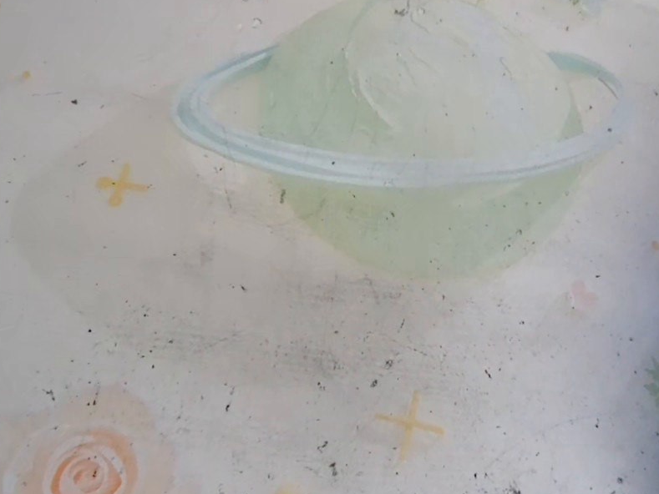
Seen from the camera, pixel (128, 320) lies at a depth of 0.295 metres.
Measured from the camera, the farther of pixel (375, 283) and pixel (43, 63) is pixel (43, 63).
The segment joining pixel (43, 63) and pixel (375, 283) has a length of 0.215 metres.
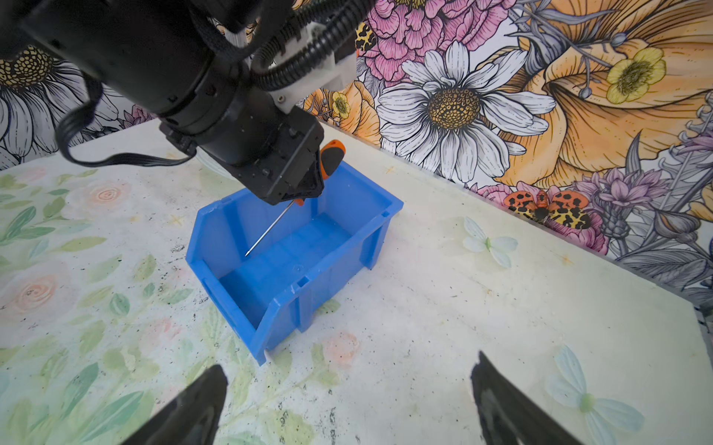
Seen from the camera, pixel (77, 185) lies at a depth of 0.438 metres.
Measured from the camera, the farther of pixel (628, 279) and pixel (164, 82) is pixel (628, 279).
The segment joining pixel (576, 414) and pixel (628, 279) has a length of 0.299 metres.
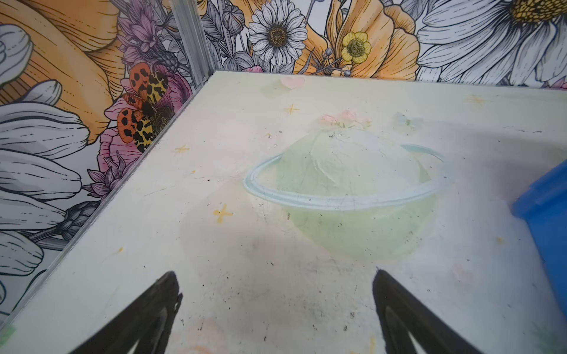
Seen from the camera, pixel (257, 27) lies at a depth of 0.436 metres.
Measured from the camera, the farther of pixel (356, 38) and pixel (274, 221) is pixel (356, 38).
The segment joining pixel (356, 38) and pixel (344, 96) has a length of 0.129 metres.
